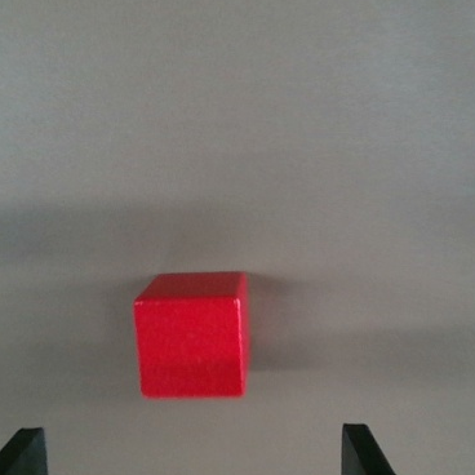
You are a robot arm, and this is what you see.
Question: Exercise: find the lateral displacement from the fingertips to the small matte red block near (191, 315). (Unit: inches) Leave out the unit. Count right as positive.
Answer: -0.3

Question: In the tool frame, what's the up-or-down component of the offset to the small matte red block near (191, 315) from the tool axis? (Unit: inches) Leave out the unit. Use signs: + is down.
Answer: -1.0

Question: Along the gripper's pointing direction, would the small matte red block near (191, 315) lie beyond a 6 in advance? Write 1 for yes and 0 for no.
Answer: 0

